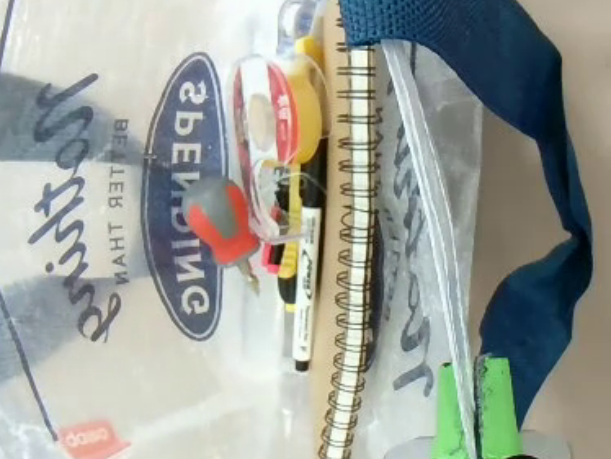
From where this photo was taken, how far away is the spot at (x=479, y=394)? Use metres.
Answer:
0.118 m
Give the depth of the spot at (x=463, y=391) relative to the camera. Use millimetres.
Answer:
115 mm
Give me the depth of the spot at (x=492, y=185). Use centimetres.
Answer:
30.5 cm
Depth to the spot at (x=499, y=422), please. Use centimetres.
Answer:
11.0 cm
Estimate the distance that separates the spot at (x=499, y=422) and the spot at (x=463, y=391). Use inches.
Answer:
0.4 in
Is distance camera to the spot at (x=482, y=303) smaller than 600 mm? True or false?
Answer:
true
